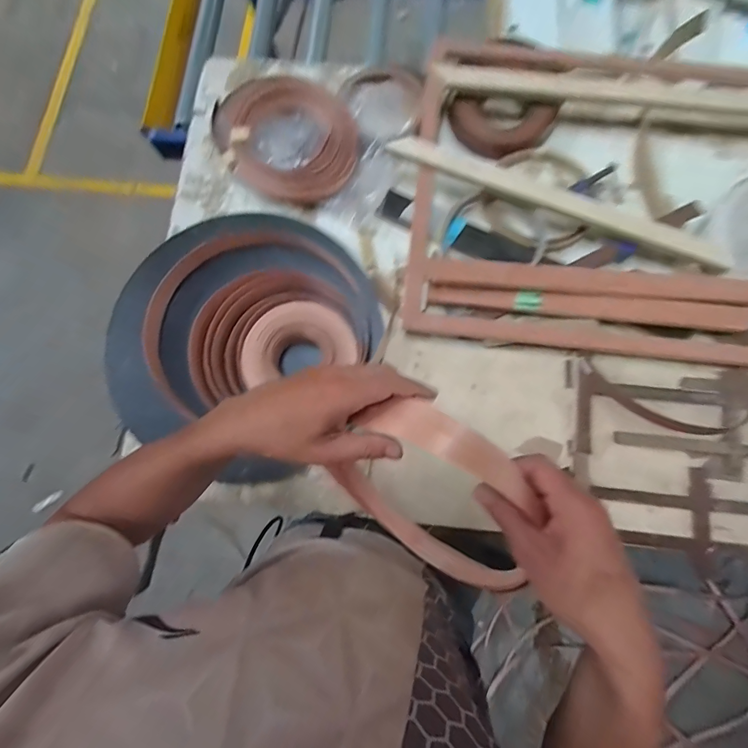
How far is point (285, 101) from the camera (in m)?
0.688
